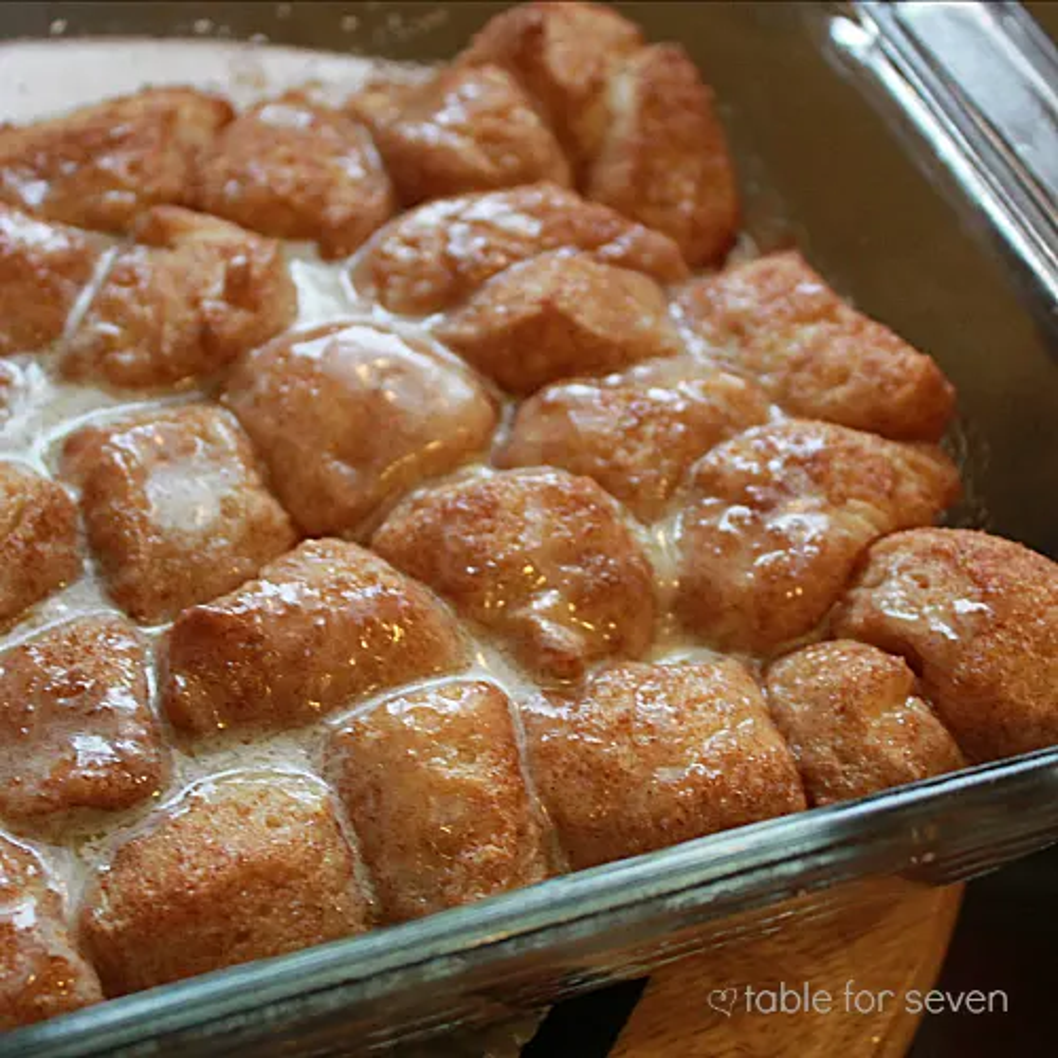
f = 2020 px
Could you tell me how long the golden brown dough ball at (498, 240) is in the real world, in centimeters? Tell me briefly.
It's 4.8cm long.

